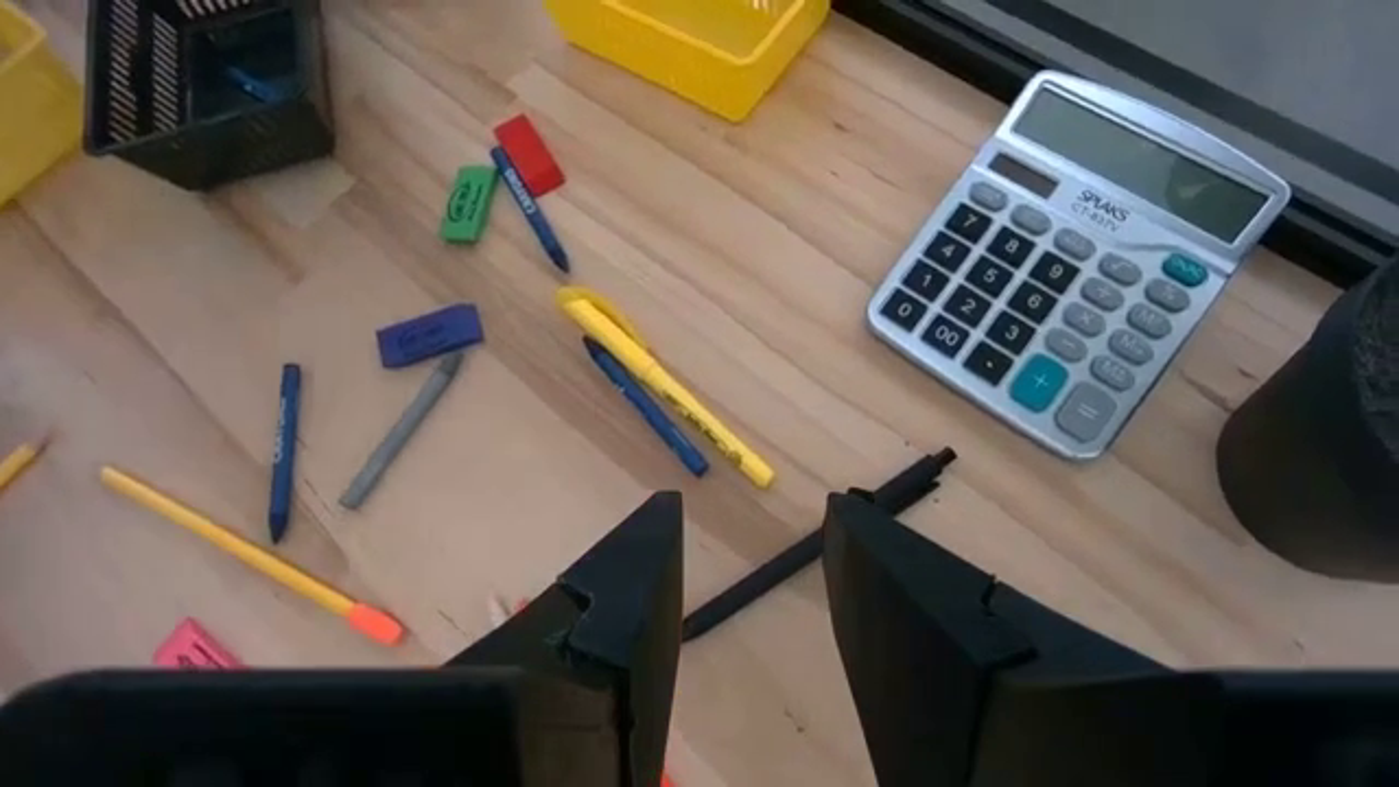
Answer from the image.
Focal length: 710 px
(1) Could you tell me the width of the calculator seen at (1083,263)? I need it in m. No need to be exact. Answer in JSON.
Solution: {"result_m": 0.12}
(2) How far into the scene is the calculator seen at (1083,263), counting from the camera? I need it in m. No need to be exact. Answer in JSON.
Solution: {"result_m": 0.31}
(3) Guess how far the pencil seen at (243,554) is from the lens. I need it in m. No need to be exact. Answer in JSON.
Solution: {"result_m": 0.32}
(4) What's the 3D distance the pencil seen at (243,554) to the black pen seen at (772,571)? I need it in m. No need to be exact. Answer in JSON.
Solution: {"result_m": 0.24}
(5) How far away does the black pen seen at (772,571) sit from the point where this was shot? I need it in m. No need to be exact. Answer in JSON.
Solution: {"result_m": 0.29}
